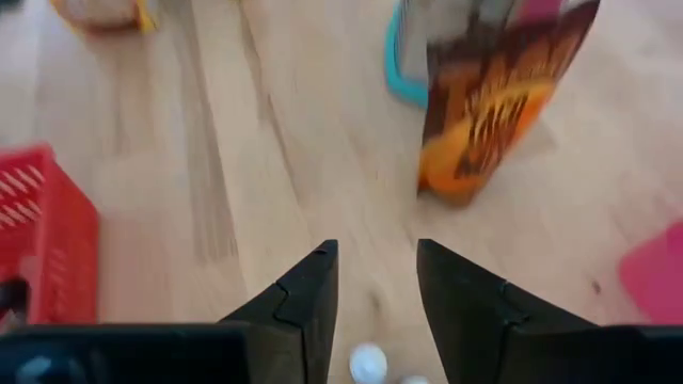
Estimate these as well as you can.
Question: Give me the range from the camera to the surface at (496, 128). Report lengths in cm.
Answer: Around 17.0 cm.

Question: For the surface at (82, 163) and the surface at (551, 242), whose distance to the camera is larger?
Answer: The surface at (82, 163).

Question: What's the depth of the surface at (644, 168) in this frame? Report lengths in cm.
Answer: Around 23.4 cm.

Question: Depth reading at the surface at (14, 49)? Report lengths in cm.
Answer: Around 31.2 cm.

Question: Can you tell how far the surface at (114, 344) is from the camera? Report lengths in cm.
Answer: Around 3.5 cm.

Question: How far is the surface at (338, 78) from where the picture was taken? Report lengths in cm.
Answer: Around 28.1 cm.

